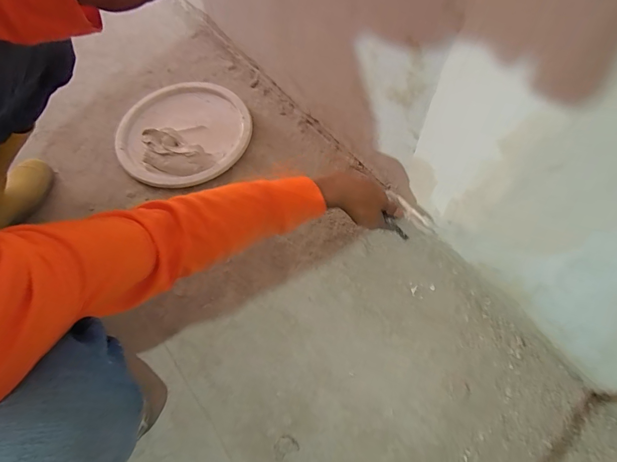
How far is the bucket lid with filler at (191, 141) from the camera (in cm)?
77.9
